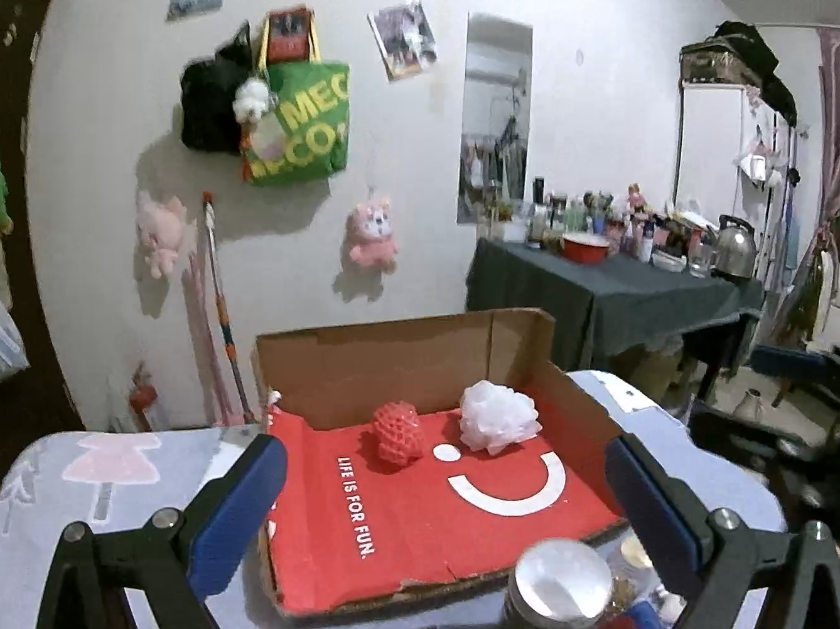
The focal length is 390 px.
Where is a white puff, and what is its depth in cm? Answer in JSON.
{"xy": [496, 415], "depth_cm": 42.1}
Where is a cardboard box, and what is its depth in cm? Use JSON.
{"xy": [424, 357], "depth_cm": 46.3}
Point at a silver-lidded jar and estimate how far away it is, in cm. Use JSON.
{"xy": [559, 578], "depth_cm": 16.7}
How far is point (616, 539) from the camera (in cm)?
31.0
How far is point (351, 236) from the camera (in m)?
1.290
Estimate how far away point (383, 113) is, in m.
1.175
